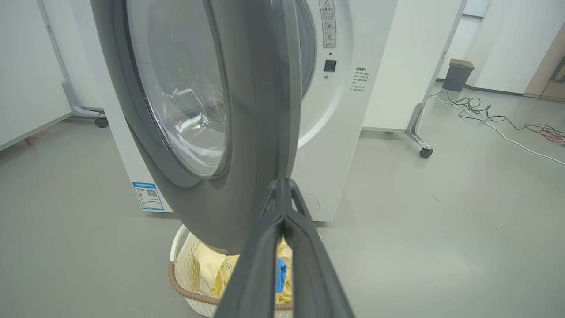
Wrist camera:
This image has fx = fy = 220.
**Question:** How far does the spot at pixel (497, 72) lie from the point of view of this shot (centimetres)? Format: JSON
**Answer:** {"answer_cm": 276.7}

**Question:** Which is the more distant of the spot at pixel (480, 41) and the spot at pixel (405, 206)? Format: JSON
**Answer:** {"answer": "spot at pixel (480, 41)"}

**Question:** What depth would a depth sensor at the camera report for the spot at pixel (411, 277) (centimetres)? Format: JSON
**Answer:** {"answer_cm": 56.1}

